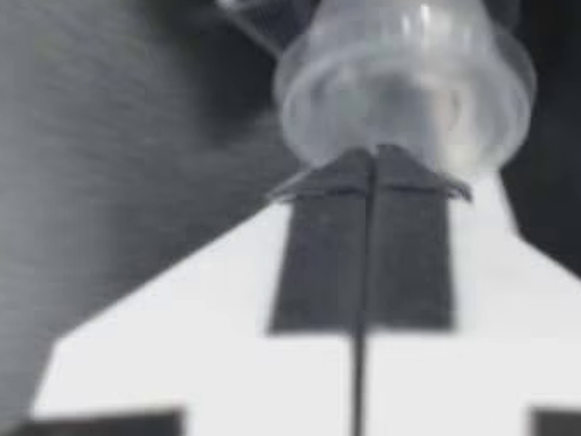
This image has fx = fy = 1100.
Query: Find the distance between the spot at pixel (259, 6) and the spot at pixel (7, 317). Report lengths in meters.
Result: 0.118 m
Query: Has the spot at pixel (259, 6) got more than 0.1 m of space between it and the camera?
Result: Yes
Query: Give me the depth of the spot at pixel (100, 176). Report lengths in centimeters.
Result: 26.0 cm
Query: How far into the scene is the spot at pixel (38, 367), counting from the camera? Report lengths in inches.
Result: 10.2 in
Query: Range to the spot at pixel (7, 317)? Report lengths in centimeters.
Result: 26.4 cm
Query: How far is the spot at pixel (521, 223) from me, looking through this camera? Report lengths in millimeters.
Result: 224 mm
